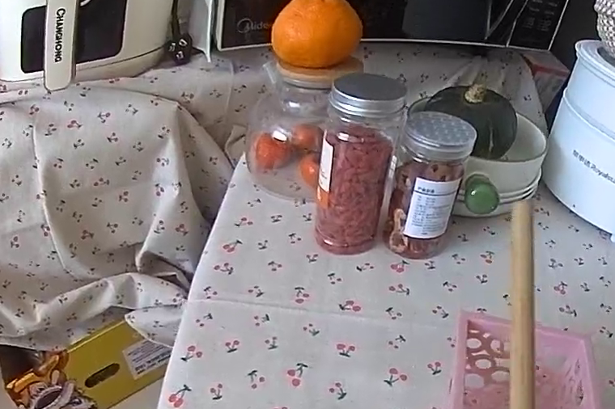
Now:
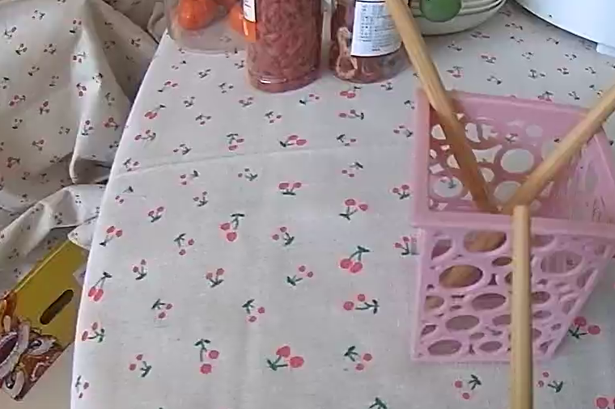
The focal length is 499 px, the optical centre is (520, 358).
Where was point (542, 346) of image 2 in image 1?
out of view
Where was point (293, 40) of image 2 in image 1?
[358, 214]
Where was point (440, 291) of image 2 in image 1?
out of view
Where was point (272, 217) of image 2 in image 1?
[329, 372]
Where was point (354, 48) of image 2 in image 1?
[407, 229]
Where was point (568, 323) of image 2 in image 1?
out of view
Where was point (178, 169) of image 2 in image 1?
[252, 309]
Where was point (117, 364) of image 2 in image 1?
out of view
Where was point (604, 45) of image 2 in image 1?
out of view
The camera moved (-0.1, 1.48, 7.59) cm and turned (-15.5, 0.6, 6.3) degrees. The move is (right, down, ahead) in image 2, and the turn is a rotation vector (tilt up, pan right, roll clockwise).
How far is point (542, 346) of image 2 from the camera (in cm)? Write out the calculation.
Match in image 1: out of view, so can't triangulate
Depth by eye ≈ 23.3 cm
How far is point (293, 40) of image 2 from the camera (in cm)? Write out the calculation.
Match in image 1: (358, 214)
Lens distortion: too large to triangulate
Depth by eye ≈ 25.8 cm
